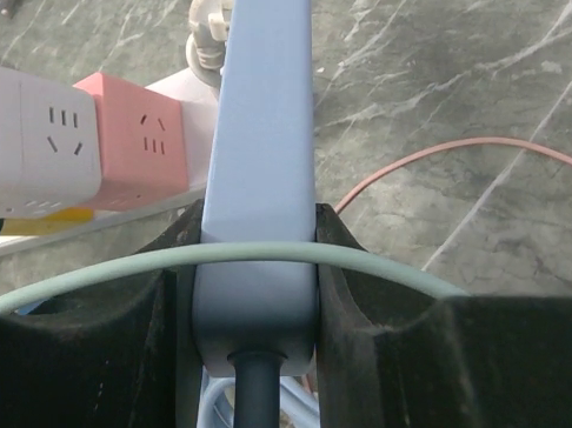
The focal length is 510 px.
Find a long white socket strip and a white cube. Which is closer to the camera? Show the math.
Long white socket strip: at (181, 86), depth ≈ 31.2 cm
White cube: at (8, 121), depth ≈ 21.5 cm
Depths: 21.5 < 31.2
Answer: white cube
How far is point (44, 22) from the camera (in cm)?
46.7
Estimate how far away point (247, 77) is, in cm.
15.1
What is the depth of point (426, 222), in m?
0.253
